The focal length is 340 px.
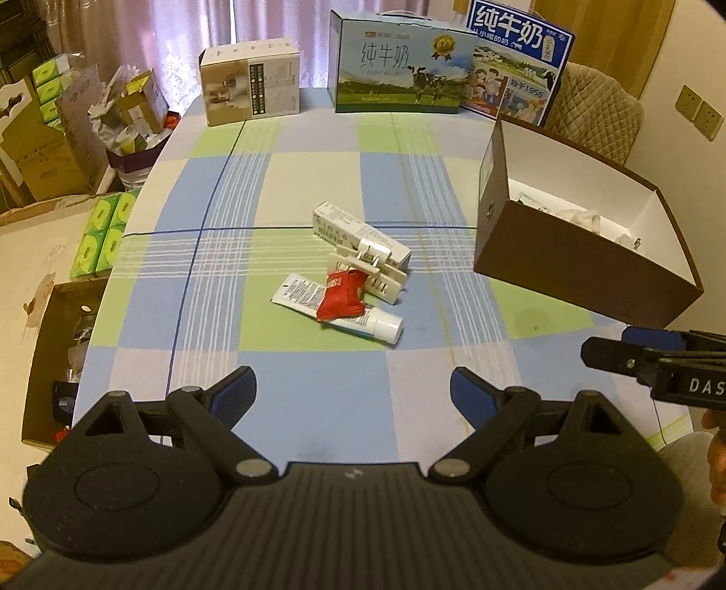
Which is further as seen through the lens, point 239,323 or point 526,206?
point 239,323

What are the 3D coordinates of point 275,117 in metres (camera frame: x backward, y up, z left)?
(-0.587, 0.335, 0.154)

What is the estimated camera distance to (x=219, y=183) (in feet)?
1.53

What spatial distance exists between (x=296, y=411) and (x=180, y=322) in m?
0.16

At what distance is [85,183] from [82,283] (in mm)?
585

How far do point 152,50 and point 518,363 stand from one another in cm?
178.3

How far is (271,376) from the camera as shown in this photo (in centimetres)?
31.3

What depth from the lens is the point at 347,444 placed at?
28.1cm

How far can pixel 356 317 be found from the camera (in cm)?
33.0

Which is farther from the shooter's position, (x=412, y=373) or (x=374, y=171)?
(x=374, y=171)

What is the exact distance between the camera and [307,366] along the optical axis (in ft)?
1.06

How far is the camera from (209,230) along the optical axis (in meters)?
0.41

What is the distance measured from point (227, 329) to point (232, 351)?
1.06 inches

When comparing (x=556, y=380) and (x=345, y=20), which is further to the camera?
(x=345, y=20)

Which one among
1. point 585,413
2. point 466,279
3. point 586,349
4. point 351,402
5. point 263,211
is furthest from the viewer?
point 263,211

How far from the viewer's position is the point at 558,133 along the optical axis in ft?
2.36

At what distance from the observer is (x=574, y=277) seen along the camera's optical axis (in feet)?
1.16

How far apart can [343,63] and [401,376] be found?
538 millimetres

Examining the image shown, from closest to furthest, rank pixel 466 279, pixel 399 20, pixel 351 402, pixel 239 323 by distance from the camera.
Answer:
1. pixel 351 402
2. pixel 239 323
3. pixel 466 279
4. pixel 399 20

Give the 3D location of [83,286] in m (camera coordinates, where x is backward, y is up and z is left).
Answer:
(-0.527, 0.006, 0.550)

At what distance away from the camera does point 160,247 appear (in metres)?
0.39

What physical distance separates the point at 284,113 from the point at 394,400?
556 mm

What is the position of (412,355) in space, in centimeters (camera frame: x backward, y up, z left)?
(-33.8, -6.7, -5.9)
